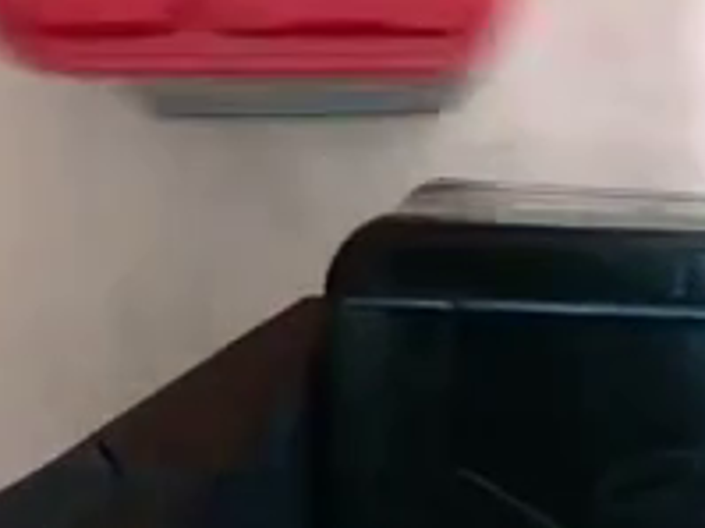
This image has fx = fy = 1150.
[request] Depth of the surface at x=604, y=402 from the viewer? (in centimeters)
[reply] Around 8.9 cm.
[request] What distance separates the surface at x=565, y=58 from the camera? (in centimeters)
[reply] I'd estimate 21.8 cm.
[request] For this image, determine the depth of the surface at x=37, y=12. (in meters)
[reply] It's 0.142 m away.
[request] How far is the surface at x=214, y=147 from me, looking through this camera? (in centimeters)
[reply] About 22.2 cm from the camera.
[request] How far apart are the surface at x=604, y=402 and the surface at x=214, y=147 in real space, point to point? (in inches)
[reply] Around 5.7 in.
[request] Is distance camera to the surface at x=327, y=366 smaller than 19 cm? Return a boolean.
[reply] true
